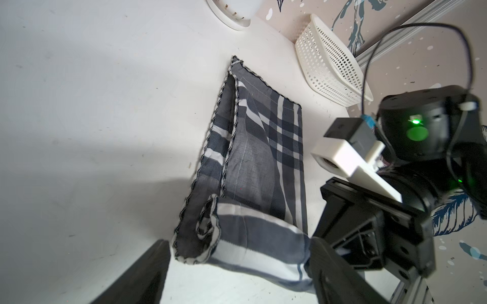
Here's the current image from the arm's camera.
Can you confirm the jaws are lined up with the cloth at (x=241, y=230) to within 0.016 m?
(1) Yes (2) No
(2)
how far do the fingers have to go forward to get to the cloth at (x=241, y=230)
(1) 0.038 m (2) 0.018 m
(1)
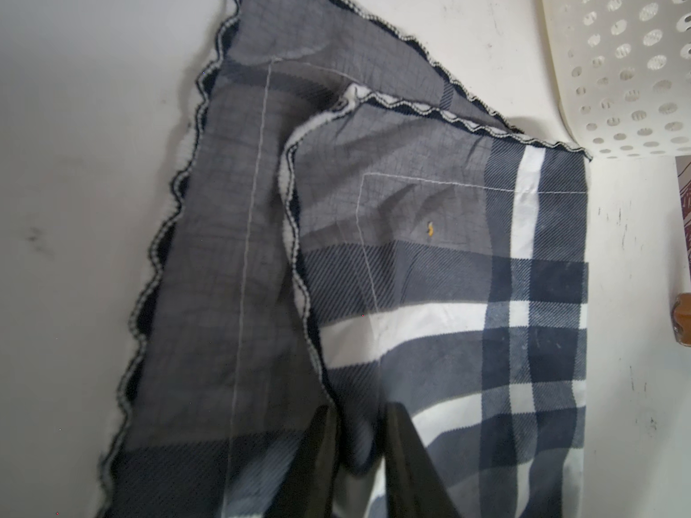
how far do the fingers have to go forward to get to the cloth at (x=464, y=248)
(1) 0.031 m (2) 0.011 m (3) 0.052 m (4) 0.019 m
(3)
